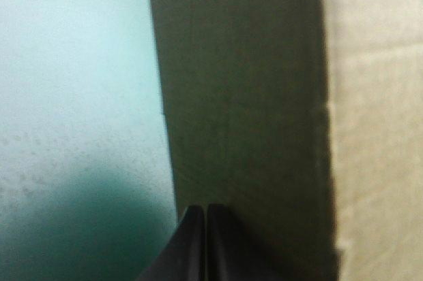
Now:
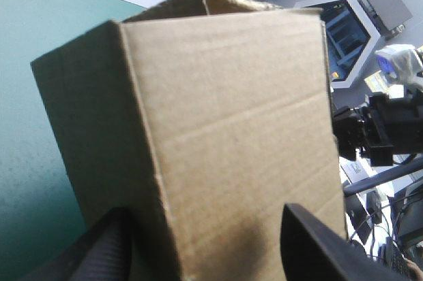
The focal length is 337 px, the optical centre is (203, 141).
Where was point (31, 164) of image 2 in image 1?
[66, 146]
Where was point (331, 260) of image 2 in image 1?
on the gripper
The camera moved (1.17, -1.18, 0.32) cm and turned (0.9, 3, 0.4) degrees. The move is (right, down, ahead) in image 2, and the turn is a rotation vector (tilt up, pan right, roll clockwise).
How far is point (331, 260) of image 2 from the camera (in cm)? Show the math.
Same point in image 1: it moves with the camera, so can't triangulate
Depth ≈ 8.0 cm
